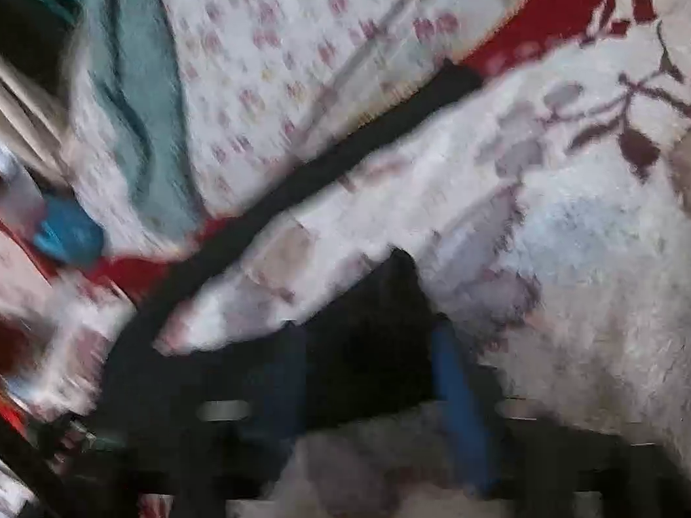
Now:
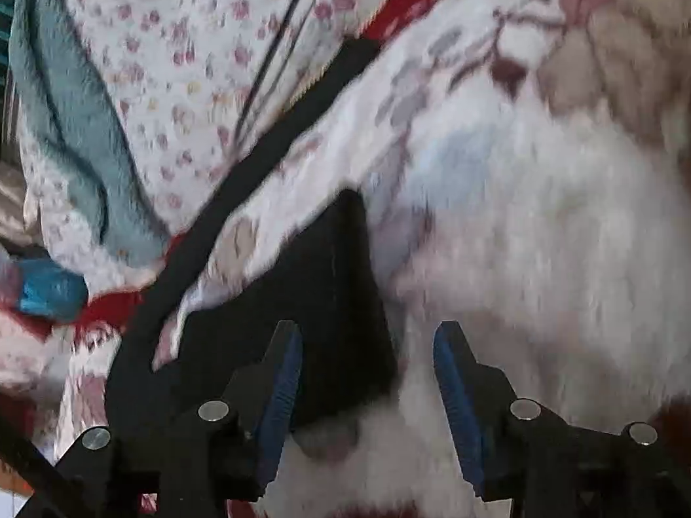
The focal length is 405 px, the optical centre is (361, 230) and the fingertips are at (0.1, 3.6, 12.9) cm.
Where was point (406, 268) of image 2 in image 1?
[497, 337]
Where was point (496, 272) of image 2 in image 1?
[604, 370]
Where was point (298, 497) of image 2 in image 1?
out of view
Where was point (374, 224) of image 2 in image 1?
[469, 276]
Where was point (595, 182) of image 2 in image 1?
out of view
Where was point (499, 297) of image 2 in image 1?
[604, 398]
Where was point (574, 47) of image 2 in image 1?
out of view
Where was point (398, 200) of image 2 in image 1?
[502, 256]
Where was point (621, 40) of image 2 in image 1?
out of view
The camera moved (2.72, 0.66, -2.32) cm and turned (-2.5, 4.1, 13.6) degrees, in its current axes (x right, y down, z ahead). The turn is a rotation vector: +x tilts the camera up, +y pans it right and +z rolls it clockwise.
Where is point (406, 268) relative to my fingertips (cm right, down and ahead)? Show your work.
Same point in image 1: (497, 337)
Lens distortion: too large to triangulate
Estimated depth ≈ 15.7 cm
Right of the camera = (x − centre x) × depth ÷ focal length = (406 − 361) × 15.7 ÷ 405 = 1.7 cm
Down from the camera = (y − centre y) × depth ÷ focal length = (268 − 230) × 15.7 ÷ 405 = 1.5 cm
Offset = (right, down, depth) − fingertips = (1.7, 1.5, 15.7) − (0.1, 3.6, 12.9) = (1.6, -2.1, 2.8) cm
Between the fingers? no
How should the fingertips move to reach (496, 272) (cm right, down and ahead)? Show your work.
Same point in image 1: (604, 370)
Lens distortion: too large to triangulate
Estimated depth ≈ 12.8 cm
Right of the camera ≈ 4.4 cm
Down from the camera ≈ 1.4 cm
Offset = (right, down, depth) − fingertips = (4.4, 1.4, 12.8) − (0.1, 3.6, 12.9) = (4.3, -2.2, -0.1) cm
Between the fingers? no
